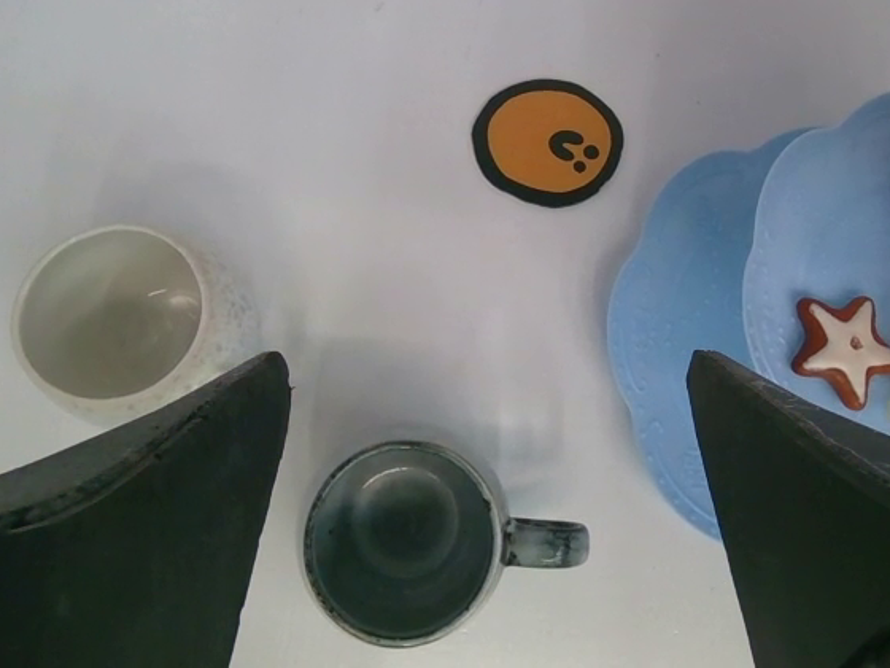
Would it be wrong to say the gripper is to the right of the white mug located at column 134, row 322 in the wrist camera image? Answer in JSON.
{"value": "no"}
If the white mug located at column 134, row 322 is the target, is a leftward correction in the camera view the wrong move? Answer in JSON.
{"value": "no"}
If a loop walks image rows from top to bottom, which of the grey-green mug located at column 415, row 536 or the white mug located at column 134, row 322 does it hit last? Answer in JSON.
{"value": "the grey-green mug"}
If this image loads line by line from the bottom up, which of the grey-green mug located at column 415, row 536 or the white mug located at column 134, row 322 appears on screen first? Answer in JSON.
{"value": "the grey-green mug"}
